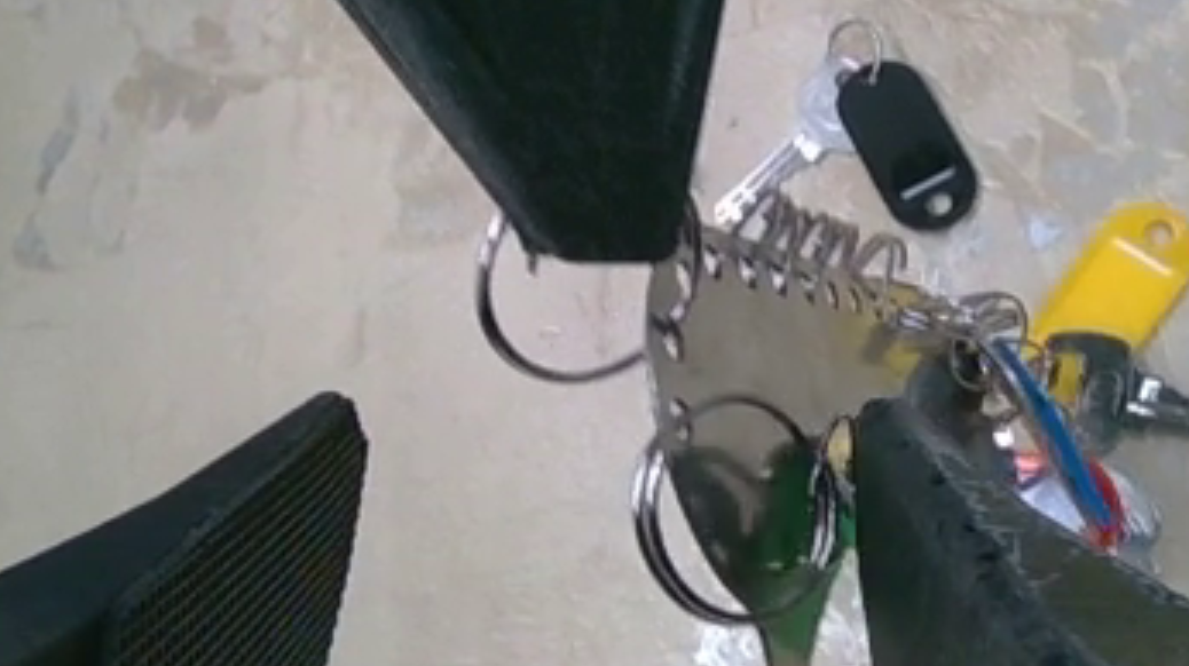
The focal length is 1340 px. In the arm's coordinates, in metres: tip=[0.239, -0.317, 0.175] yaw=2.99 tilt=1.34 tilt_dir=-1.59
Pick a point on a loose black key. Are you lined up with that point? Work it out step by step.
Loose black key: pixel (905, 145)
Going straight down, the gripper lands at: (1004, 644)
Offset right in the image: about -0.009 m
Offset up in the image: about 0.115 m
Image right, in the arm's axes = (cos(yaw), sin(yaw)) = (cos(2.99), sin(2.99)) = (-0.989, 0.151)
Image up, in the arm's axes = (-sin(yaw), cos(yaw)) = (-0.151, -0.989)
Move = offset right * image right + offset up * image up = -0.009 * (-0.989, 0.151) + 0.115 * (-0.151, -0.989) = (-0.008, -0.115) m
Target = tip + move = (0.239, -0.317) + (-0.008, -0.115) = (0.231, -0.432) m
Length of the move = sqrt((-0.008)^2 + (-0.115)^2) = 0.115 m
Lined up (within 0.02 m)? 0.115 >= 0.02, so no
